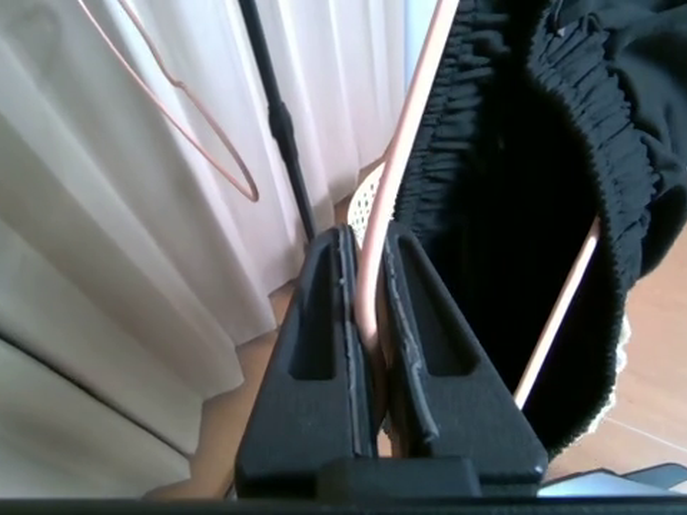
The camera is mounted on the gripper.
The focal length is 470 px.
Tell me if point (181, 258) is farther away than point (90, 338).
yes
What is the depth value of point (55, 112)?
63.0 centimeters
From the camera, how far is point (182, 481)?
114.7 centimeters
